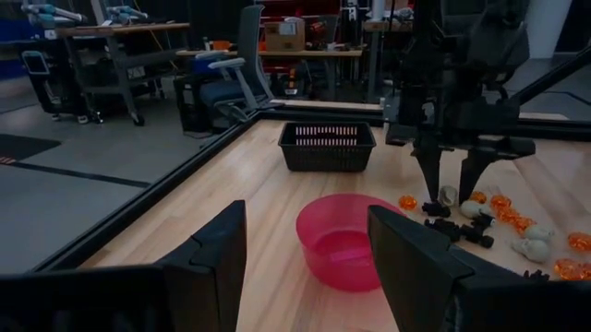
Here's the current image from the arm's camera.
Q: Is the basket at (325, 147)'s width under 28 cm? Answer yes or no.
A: Yes.
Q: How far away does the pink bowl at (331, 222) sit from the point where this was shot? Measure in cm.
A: The camera is 36.4 cm from the pink bowl at (331, 222).
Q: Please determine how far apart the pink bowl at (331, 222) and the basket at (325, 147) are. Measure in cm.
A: ~14.9 cm
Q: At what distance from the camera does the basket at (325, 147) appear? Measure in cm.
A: Depth: 47.4 cm.
